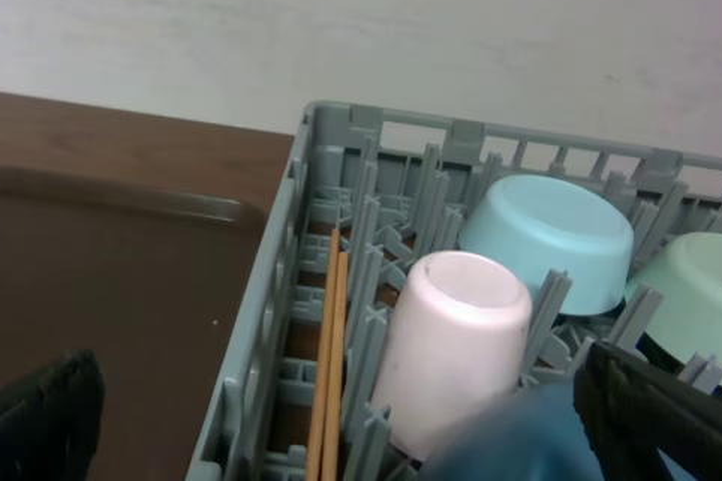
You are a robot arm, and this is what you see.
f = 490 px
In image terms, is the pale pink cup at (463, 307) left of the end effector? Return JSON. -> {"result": false}
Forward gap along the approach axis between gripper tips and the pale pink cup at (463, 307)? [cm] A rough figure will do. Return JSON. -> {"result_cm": 10}
